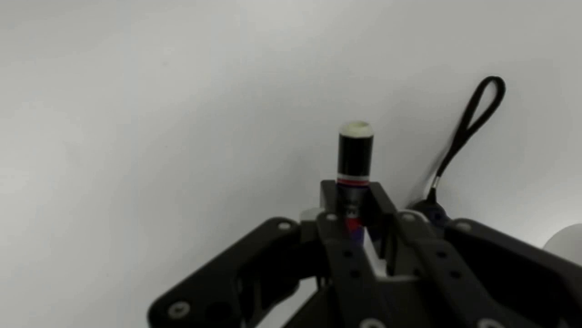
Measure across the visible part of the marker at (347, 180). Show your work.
Actual size ≈ 1.6 cm
Opposite edges: (336, 179), (369, 182)
Apparent size = √((369 - 336)² + (182 - 179)²) = 33 px
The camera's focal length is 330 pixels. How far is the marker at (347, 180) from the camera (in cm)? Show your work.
Depth = focal length · actual size / apparent size = 330 · 1.6 / 33 = 16.0 cm
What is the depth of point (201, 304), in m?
0.09
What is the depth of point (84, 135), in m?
0.22
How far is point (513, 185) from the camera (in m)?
0.27
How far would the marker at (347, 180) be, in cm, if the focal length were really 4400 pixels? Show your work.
Depth = focal length · actual size / apparent size = 4400 · 1.6 / 33 = 213.3 cm
